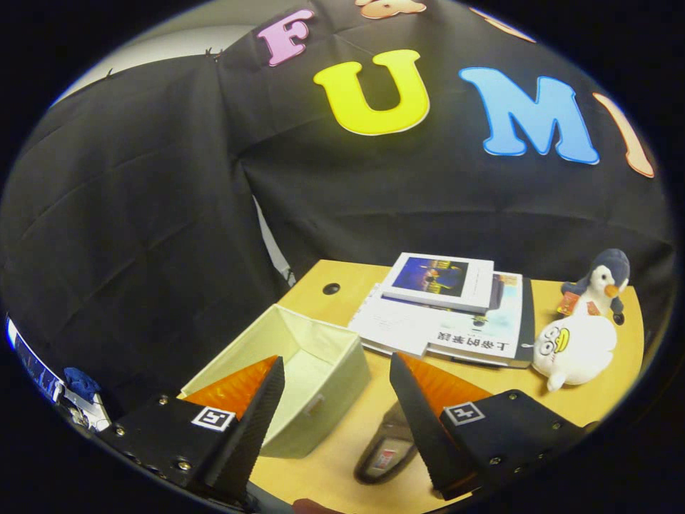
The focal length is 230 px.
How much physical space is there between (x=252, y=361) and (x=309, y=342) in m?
0.121

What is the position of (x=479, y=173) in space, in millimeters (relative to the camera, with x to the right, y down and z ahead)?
(356, -254, 499)

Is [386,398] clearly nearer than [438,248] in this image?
Yes

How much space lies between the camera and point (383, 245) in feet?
2.574

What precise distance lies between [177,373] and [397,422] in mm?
924

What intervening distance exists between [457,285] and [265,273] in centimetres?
86.3

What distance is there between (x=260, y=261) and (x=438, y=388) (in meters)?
1.040

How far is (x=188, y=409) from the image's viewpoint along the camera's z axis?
0.056m

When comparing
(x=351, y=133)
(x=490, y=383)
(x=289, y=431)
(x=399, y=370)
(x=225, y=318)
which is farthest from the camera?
(x=225, y=318)

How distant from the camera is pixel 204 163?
75.3 centimetres

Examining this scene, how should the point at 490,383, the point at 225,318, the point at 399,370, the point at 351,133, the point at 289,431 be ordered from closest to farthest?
the point at 399,370 → the point at 289,431 → the point at 490,383 → the point at 351,133 → the point at 225,318

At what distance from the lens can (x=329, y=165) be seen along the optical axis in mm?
728

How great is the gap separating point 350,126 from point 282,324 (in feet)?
2.138

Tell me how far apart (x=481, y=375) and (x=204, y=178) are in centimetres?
110.8

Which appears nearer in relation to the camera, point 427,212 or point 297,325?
point 297,325

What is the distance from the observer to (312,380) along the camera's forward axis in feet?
1.375

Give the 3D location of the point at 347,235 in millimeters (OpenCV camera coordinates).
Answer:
(19, -88, 842)

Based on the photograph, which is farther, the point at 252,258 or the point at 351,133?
the point at 252,258

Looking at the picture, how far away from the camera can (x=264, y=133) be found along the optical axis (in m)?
0.771

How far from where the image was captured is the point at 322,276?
0.806m

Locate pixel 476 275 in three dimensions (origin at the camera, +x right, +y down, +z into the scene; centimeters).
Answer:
(29.3, 4.4, 45.2)

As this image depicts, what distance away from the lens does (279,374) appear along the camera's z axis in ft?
0.400

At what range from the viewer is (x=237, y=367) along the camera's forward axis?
351mm
